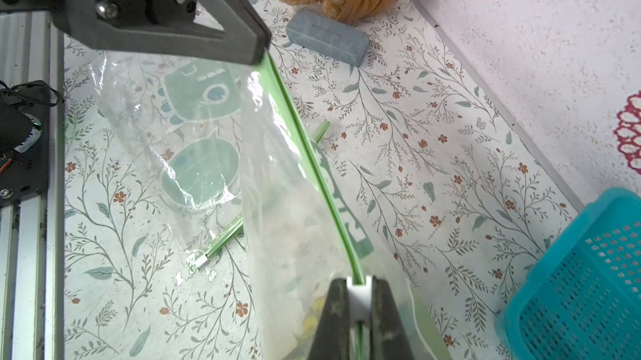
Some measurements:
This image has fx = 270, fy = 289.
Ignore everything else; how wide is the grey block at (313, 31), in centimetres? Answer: It measures about 6.9 centimetres.
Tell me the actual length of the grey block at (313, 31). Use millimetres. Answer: I'd guess 164 millimetres.
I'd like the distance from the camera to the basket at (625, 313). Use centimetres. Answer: Estimated at 38.6 centimetres.
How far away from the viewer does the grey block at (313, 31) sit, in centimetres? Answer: I'd say 53.7 centimetres.
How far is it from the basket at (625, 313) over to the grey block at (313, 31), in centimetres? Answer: roughly 66.0 centimetres
